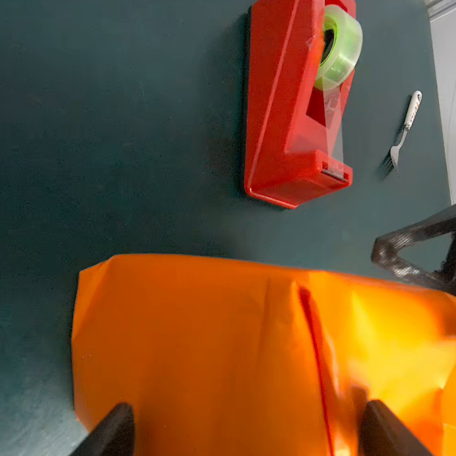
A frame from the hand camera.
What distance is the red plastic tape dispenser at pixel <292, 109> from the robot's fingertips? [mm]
I estimate 187 millimetres.

